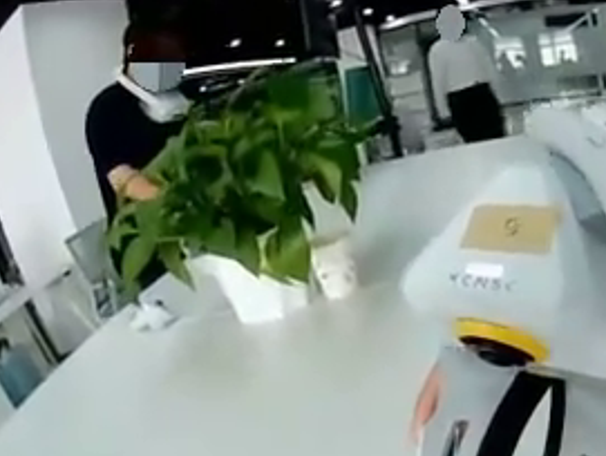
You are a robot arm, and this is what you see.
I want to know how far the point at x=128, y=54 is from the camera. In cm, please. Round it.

Depth: 135 centimeters.

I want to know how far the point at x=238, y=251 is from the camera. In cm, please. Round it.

Its depth is about 56 centimeters.

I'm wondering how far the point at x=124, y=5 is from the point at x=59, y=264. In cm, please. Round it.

Around 199 centimeters, point to point.

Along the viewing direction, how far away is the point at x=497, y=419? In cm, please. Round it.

It's 15 centimeters away.

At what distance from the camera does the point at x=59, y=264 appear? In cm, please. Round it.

Around 285 centimeters.

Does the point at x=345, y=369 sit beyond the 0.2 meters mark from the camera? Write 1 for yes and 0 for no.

1

